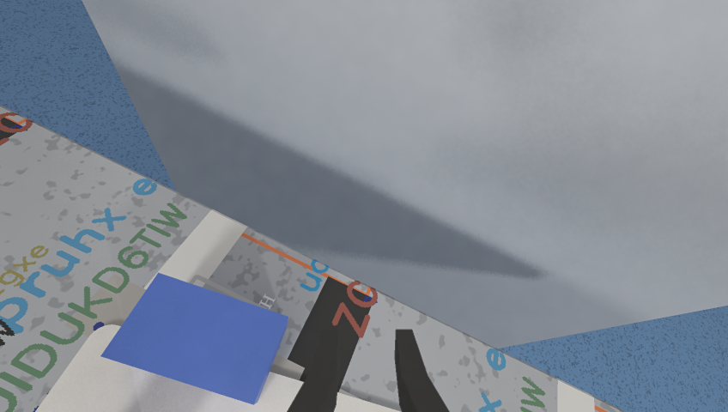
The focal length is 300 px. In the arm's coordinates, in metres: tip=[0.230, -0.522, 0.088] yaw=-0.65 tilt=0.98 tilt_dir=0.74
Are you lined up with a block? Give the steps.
Block: pixel (200, 338)
Going straight down, the gripper lands at: (323, 366)
Gap right in the picture ≈ -0.069 m
Gap up in the picture ≈ 0.009 m
Picture right, in the arm's axes = (cos(yaw), sin(yaw)) = (cos(-0.65), sin(-0.65)) = (0.796, -0.605)
Picture up, in the arm's axes = (-sin(yaw), cos(yaw)) = (0.605, 0.796)
Move = gap right · picture right + gap up · picture up = -0.069 · (0.796, -0.605) + 0.009 · (0.605, 0.796) = (-0.049, 0.049) m
Goal = tip + move = (0.230, -0.522) + (-0.049, 0.049) = (0.181, -0.473) m
Distance to move = √((-0.049)² + 0.049²) = 0.069 m
Lined up (within 0.02 m)? 0.069 ≥ 0.02, so no
